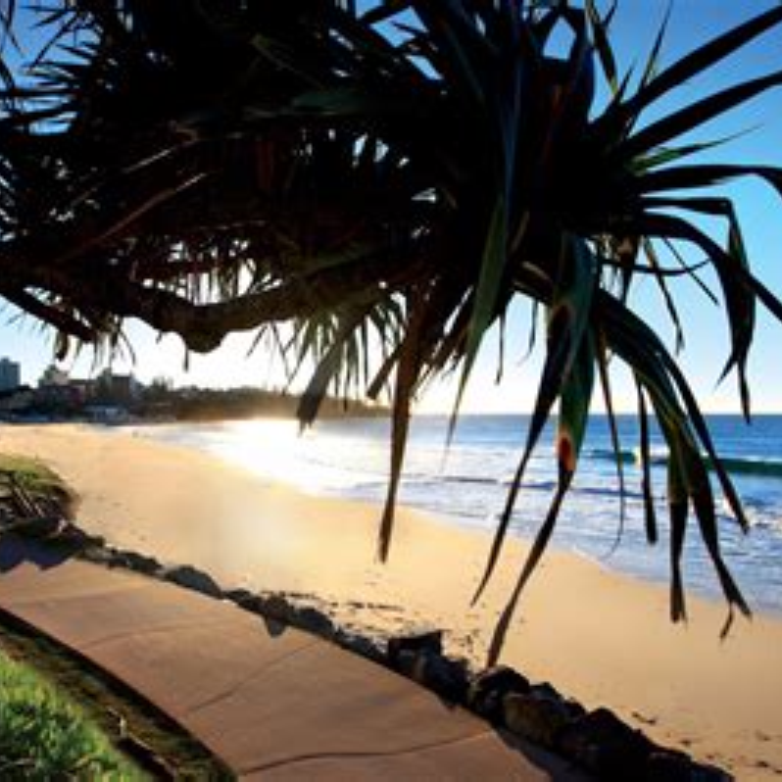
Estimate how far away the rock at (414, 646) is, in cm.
496.1
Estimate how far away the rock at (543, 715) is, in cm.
405.1
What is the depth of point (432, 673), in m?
4.621
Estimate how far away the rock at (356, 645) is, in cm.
523.4
